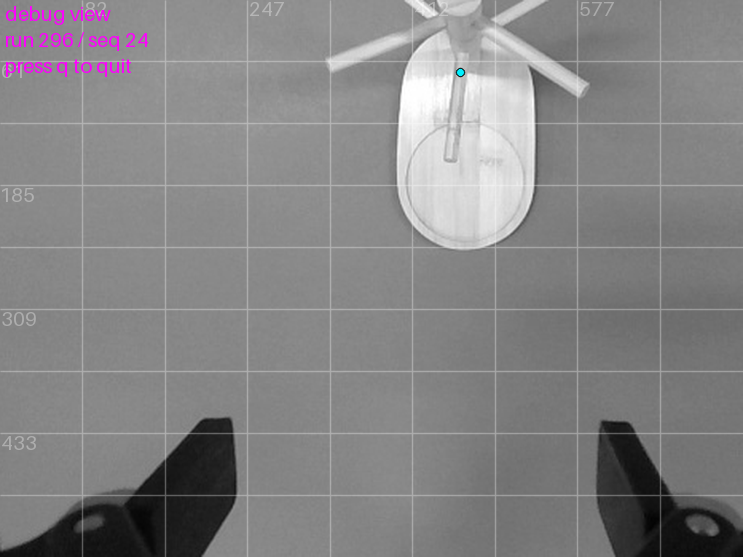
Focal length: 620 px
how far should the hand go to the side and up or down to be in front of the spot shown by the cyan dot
It needs 1.4 cm to the right and 14.8 cm up.
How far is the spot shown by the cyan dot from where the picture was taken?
46.0 cm.
